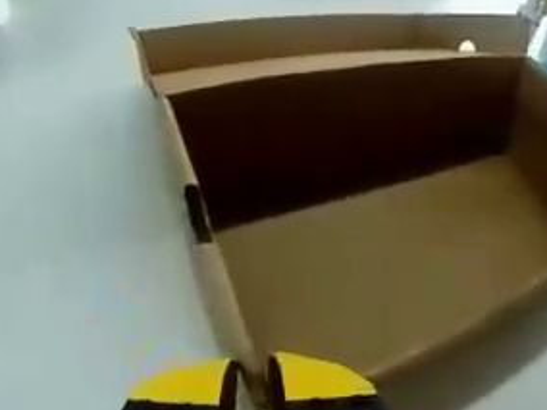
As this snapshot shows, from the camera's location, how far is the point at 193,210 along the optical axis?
153mm

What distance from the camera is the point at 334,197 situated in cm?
27.6

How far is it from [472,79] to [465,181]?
0.081 meters

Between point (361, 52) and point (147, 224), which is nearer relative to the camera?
point (147, 224)

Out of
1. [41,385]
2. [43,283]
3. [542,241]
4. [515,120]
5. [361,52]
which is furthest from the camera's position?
[361,52]

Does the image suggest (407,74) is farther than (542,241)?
No

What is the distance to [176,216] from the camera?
0.840 ft

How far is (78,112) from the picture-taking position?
31.0cm

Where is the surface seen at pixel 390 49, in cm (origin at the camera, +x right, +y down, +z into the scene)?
(12.6, -16.4, 39.9)

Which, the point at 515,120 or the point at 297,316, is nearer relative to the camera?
the point at 297,316

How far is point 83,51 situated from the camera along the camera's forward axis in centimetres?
37.1

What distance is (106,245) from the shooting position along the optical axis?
0.237 metres

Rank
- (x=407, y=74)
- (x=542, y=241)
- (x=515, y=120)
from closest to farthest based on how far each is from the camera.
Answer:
(x=407, y=74) < (x=542, y=241) < (x=515, y=120)

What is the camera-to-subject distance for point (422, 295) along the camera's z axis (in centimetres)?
23.4

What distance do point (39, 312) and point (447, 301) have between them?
9.63 inches

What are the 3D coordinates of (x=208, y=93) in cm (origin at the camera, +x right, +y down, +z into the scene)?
(-3.3, -5.7, 20.2)

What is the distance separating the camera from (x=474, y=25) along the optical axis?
324 millimetres

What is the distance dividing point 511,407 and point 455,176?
7.14 inches

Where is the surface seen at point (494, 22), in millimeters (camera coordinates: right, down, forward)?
(203, -162, 303)

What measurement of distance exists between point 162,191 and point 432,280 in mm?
186

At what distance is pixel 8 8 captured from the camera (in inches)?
17.01

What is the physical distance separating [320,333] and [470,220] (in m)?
0.146

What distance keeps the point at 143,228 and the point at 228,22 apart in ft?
0.647
